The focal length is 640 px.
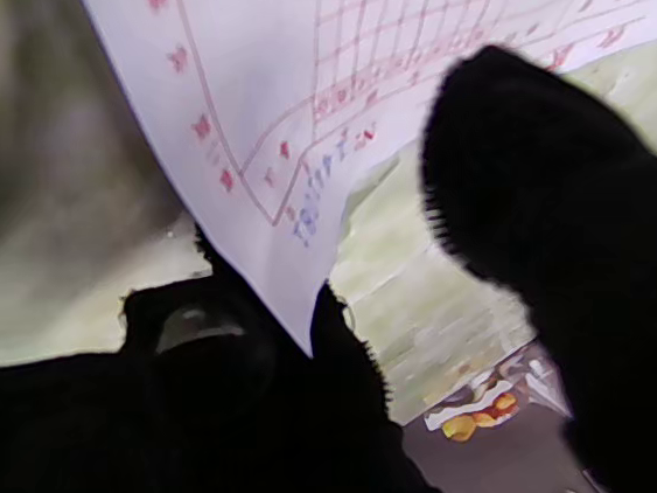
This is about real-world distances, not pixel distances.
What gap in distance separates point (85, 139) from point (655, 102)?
0.170 metres

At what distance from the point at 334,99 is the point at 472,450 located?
507mm

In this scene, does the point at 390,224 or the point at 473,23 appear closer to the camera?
the point at 473,23

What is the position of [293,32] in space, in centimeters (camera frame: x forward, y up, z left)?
(8.6, 2.9, 0.5)

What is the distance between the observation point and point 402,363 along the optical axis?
1.045 ft

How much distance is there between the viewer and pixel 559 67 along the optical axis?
0.471 ft

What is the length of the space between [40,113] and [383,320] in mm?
176

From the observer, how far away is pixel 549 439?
537 mm

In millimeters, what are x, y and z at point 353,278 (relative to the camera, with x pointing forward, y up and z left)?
(185, -9, -6)

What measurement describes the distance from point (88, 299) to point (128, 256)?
1.4cm

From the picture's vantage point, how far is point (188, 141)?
8.1 centimetres

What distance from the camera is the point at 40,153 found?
0.082 m

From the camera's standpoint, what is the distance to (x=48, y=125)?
0.079 meters

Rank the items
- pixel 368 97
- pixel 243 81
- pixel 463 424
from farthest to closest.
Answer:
pixel 463 424, pixel 368 97, pixel 243 81

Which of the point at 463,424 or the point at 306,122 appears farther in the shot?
the point at 463,424

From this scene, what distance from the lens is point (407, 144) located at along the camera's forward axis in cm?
13.6

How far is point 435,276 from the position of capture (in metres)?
0.227

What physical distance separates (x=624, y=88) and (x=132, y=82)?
14.3 centimetres

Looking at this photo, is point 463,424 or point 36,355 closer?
point 36,355

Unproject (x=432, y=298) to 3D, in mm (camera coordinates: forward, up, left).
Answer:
(249, -20, -38)

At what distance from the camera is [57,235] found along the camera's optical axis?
3.84 inches

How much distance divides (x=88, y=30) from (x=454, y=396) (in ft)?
1.708

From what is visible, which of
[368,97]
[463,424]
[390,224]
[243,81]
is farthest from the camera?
[463,424]
